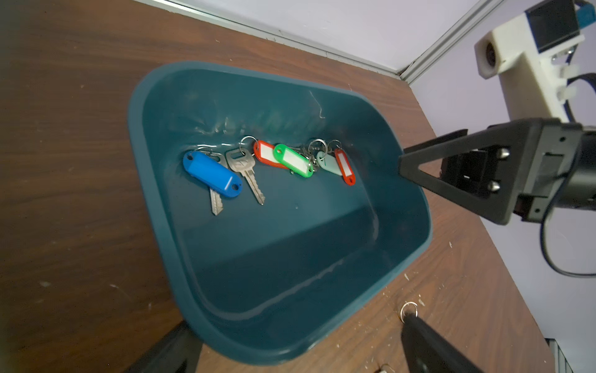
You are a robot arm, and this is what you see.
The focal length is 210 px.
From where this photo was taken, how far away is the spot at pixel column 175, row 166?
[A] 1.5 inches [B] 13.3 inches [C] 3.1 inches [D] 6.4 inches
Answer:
[D]
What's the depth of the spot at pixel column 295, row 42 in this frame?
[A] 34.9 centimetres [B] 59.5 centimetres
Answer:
[A]
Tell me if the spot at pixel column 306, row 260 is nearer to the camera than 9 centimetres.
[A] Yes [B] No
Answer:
[B]
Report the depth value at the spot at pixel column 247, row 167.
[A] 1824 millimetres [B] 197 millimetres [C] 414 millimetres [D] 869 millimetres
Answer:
[B]
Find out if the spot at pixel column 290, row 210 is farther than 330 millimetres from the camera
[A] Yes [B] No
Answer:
[B]
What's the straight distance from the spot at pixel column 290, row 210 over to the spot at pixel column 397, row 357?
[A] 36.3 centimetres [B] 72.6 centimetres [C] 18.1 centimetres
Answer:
[C]
